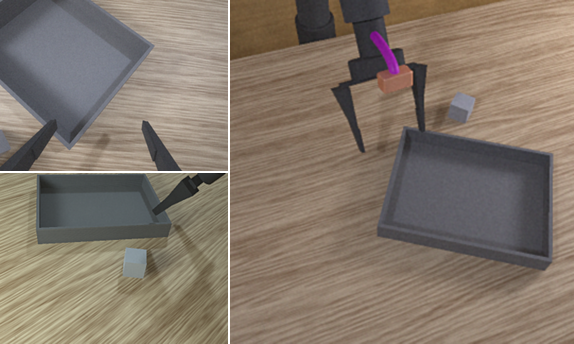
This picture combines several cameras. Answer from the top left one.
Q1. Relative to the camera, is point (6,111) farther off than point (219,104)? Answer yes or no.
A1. no

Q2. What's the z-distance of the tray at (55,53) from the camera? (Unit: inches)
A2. 8.4

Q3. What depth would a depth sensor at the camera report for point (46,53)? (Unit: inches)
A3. 8.3

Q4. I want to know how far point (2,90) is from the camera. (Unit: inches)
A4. 7.7

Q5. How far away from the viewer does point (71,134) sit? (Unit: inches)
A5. 7.2

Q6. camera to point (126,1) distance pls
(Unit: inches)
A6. 10.1

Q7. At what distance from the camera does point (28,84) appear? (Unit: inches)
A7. 7.7

